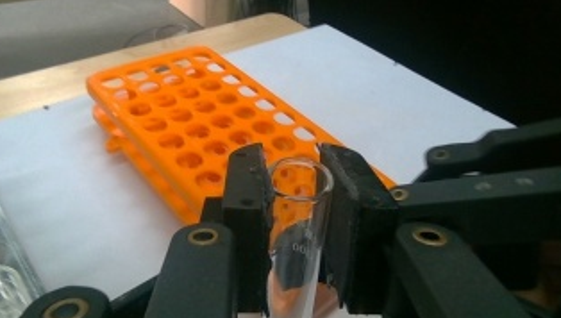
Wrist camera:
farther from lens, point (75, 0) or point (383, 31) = point (75, 0)
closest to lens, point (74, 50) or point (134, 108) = point (134, 108)
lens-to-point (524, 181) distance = 4.6 in
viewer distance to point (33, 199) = 10.5 in
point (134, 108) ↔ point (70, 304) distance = 10.0 in
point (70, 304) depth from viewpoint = 2.3 in
